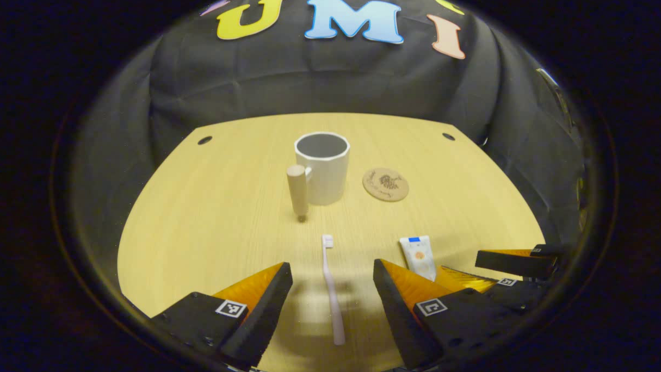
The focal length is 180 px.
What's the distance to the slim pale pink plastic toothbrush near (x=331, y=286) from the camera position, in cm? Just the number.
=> 19.6
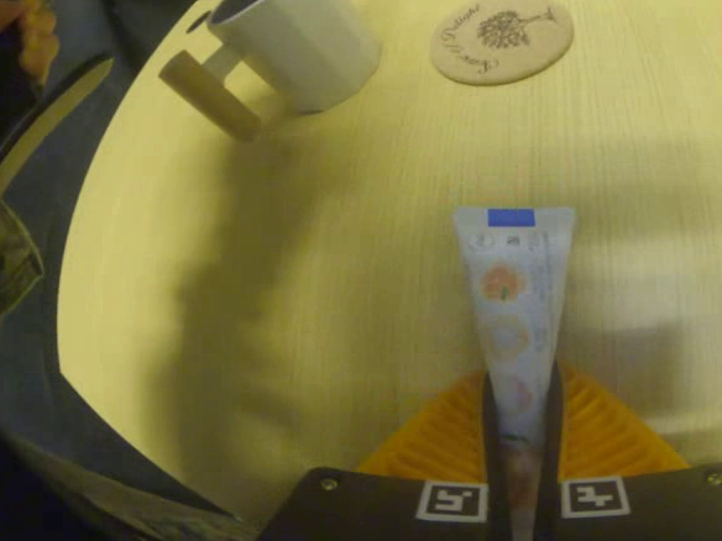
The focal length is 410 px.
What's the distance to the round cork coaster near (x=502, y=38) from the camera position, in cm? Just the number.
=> 18.9
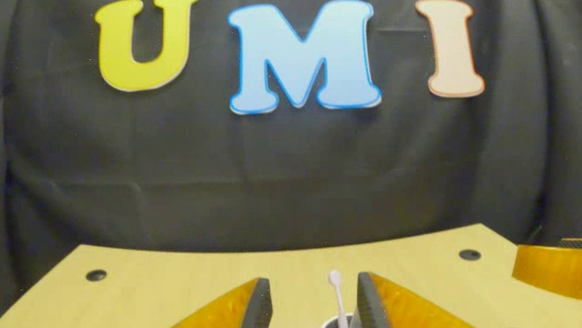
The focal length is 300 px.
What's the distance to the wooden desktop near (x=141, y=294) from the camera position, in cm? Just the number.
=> 55.5
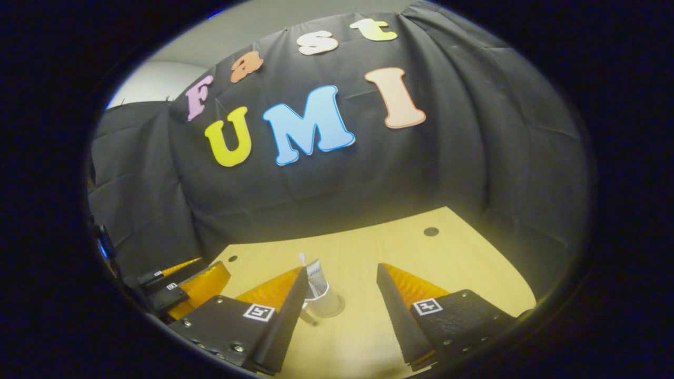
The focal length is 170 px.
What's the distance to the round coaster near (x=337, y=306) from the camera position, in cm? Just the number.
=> 31.8
